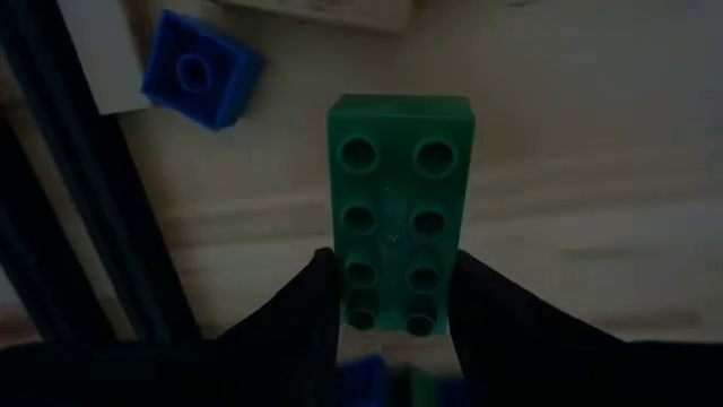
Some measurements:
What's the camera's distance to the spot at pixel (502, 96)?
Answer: 14.7 centimeters
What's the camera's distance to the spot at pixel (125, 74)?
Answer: 14.4 centimeters
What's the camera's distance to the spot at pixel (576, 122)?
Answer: 14.8 centimeters
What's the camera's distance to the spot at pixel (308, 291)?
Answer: 7.7 centimeters
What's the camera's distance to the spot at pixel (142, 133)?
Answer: 16.8 centimeters
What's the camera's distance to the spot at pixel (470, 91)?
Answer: 14.8 centimeters
